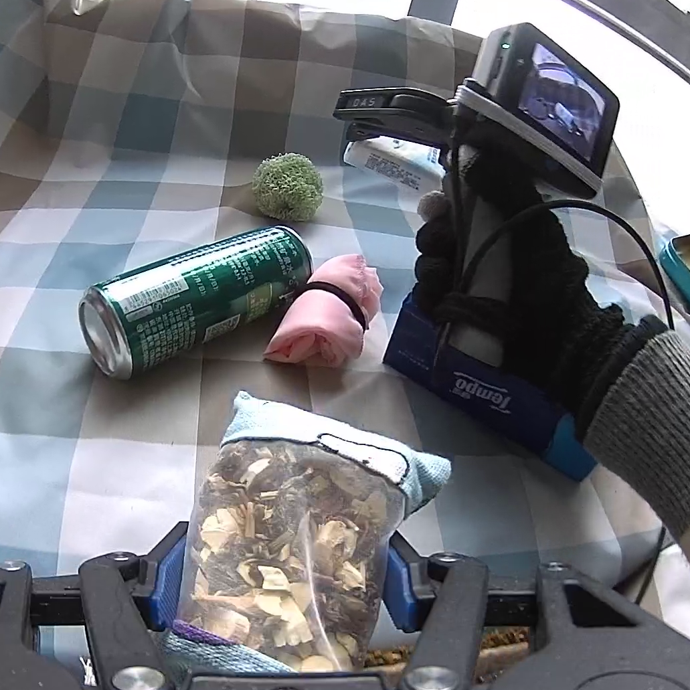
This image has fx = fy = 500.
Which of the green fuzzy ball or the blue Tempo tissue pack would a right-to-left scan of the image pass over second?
the green fuzzy ball
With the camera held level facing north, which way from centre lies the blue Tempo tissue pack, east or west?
east
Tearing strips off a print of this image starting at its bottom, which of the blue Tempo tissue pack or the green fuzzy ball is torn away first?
the blue Tempo tissue pack
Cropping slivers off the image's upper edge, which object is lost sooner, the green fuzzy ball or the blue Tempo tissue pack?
the green fuzzy ball
